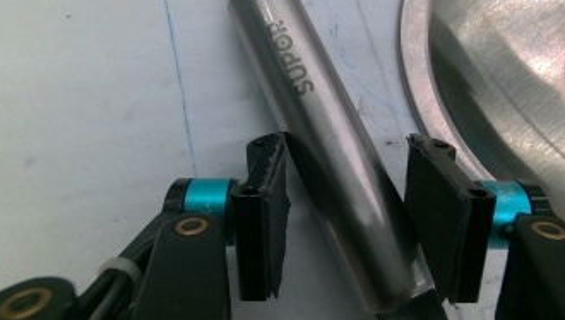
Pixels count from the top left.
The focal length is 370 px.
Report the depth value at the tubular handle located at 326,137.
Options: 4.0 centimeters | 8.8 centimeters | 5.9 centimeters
8.8 centimeters
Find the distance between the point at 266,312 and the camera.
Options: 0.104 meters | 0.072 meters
0.104 meters
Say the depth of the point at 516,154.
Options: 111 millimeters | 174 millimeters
111 millimeters
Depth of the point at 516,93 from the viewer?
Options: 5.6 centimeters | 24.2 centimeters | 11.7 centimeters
11.7 centimeters
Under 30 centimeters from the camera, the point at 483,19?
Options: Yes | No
Yes
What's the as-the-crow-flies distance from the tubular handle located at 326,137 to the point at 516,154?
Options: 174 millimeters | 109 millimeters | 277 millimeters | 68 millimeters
68 millimeters
